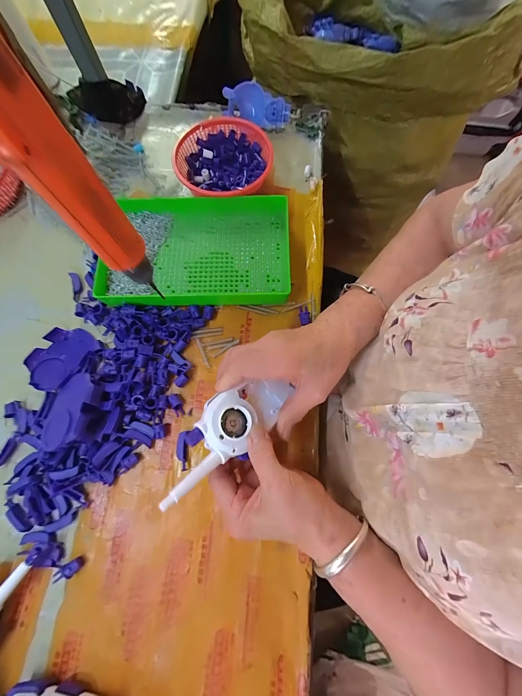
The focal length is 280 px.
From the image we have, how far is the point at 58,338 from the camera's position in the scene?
362 mm

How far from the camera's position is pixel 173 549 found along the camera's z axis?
0.30m

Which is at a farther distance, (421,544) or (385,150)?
(385,150)

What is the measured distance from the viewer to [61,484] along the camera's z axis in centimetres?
29.8

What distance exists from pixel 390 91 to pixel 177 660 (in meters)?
0.78

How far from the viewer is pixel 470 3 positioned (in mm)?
509

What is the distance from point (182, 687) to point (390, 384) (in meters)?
0.35

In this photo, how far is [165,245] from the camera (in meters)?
0.39

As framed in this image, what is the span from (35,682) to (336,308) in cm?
47.3

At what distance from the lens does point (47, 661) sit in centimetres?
27.8

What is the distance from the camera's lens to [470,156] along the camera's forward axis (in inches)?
48.29

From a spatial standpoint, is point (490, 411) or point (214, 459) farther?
point (214, 459)

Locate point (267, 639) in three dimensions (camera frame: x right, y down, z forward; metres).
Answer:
(0.007, 0.289, 0.275)

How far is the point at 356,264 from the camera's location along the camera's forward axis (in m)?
0.80

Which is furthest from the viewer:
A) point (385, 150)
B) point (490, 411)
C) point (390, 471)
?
point (385, 150)

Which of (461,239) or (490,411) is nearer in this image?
(490,411)

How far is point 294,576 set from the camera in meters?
0.29

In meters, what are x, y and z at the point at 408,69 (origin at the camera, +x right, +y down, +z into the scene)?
(0.213, -0.403, 0.402)

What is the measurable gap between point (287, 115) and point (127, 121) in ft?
0.85

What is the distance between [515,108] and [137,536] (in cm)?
176.7

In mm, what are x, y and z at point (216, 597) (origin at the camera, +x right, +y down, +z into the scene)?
(-46, 256, 285)

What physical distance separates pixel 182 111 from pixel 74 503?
1.922 feet

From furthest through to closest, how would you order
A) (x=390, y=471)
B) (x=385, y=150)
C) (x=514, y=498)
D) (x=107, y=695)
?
(x=385, y=150)
(x=107, y=695)
(x=390, y=471)
(x=514, y=498)
